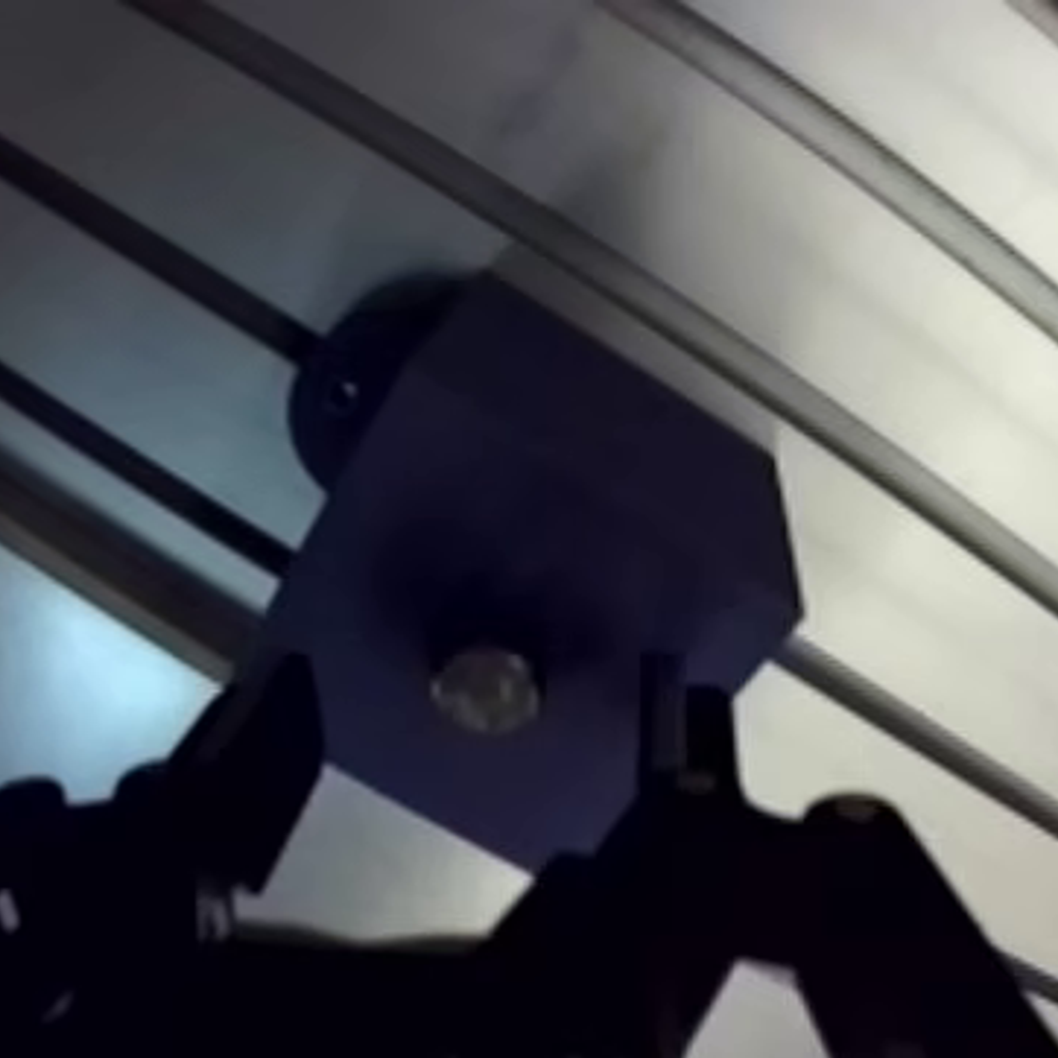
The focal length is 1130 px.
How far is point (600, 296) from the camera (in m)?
0.226
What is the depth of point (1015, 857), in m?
0.294
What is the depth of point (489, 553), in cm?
17.6
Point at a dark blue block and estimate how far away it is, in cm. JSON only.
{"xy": [553, 524], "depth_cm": 17.4}
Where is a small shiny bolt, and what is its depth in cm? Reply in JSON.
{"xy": [486, 691], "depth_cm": 18.0}
